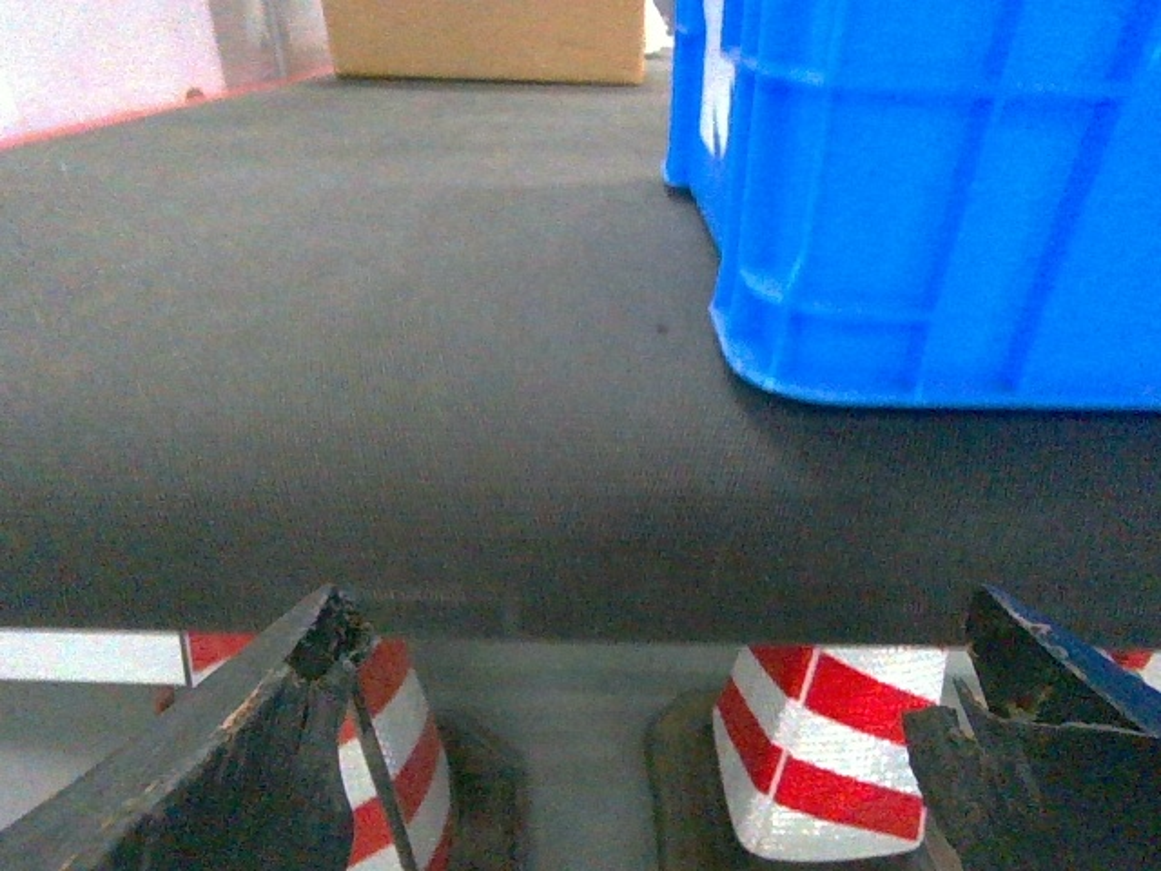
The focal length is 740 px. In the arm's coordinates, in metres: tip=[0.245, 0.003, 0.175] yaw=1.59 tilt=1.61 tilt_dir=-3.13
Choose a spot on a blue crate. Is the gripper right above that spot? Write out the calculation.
Blue crate: at (929, 198)
Spot straight below the gripper: (656, 812)
Error right in the picture ≈ 0.077 m
Error up in the picture ≈ 0.118 m
Picture right, in the arm's axes = (cos(yaw), sin(yaw)) = (cos(1.59), sin(1.59)) = (-0.019, 1.000)
Picture up, in the arm's axes = (-sin(yaw), cos(yaw)) = (-1.000, -0.019)
Move = error right × picture right + error up × picture up = 0.077 × (-0.019, 1.000) + 0.118 × (-1.000, -0.019) = (-0.119, 0.075) m
Goal = tip + move = (0.245, 0.003) + (-0.119, 0.075) = (0.126, 0.078) m
Distance to move = √((-0.119)² + 0.075²) = 0.141 m
Lined up (within 0.02 m)? 0.141 ≥ 0.02, so no
